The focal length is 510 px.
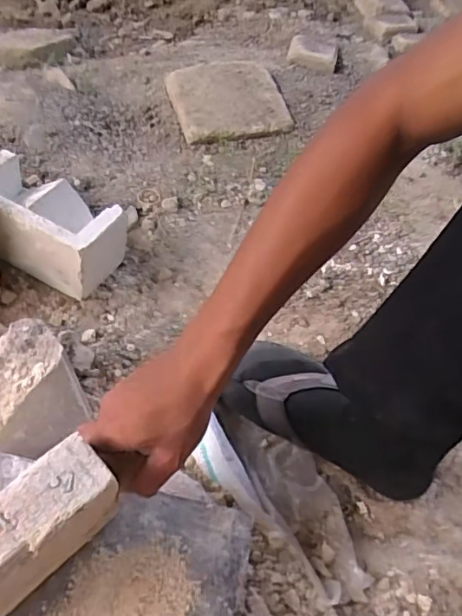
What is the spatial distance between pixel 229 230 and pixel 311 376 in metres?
0.280

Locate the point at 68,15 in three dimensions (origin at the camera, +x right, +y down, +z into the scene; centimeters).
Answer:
(-51.3, -92.1, 150.2)

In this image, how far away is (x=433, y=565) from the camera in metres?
0.556

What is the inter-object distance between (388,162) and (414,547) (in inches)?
16.37

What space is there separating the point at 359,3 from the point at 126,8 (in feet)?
2.435

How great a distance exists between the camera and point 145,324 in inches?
26.60

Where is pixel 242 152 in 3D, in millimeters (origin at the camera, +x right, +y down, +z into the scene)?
(20, -272, 866)

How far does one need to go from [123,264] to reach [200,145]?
10.45 inches

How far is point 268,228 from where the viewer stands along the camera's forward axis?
15.02 inches

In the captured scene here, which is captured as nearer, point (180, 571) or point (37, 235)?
point (180, 571)

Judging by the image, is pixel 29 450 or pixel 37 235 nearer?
pixel 29 450

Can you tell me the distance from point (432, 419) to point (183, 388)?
0.623 feet

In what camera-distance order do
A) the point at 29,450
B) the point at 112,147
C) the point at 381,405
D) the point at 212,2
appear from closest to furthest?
1. the point at 381,405
2. the point at 29,450
3. the point at 112,147
4. the point at 212,2

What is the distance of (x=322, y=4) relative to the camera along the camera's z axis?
139.6cm

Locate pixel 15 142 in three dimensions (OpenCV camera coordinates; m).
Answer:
(-0.349, -0.269, 0.796)

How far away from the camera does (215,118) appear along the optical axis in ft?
2.815

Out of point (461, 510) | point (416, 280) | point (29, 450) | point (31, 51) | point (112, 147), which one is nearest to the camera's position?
point (416, 280)

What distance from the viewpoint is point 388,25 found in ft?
4.136

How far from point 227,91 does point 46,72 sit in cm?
37.9

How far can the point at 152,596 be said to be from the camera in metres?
0.433

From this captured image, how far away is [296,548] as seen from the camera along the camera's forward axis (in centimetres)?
52.7

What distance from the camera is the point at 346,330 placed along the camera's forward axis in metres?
0.693

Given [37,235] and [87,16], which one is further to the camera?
[87,16]
